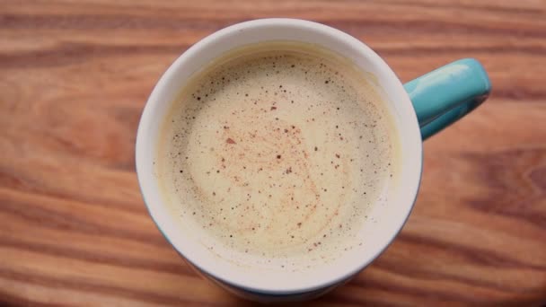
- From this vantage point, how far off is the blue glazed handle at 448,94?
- Approx. 28.1 cm.
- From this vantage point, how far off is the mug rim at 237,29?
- Approx. 28.8 cm.
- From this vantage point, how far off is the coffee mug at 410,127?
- Approx. 27.8 cm.
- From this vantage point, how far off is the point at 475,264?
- Approx. 32.8 cm.
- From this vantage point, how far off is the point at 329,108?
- Approx. 29.7 cm.
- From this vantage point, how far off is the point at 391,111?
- Approx. 28.7 cm.
